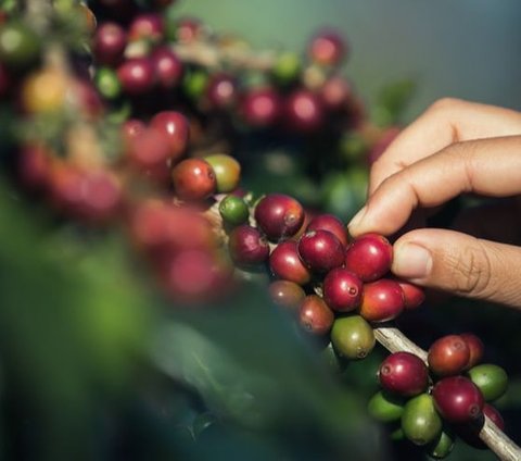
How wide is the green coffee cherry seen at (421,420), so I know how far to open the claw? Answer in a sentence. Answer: My estimate is 0.5 inches.
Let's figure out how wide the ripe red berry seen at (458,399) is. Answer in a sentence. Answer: My estimate is 0.6 inches.
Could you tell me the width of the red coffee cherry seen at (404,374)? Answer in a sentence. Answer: That'd be about 0.5 inches.
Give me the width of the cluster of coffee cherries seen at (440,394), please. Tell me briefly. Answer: 1.8 inches wide.
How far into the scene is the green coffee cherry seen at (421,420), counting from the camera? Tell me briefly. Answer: Looks like 13.8 inches.
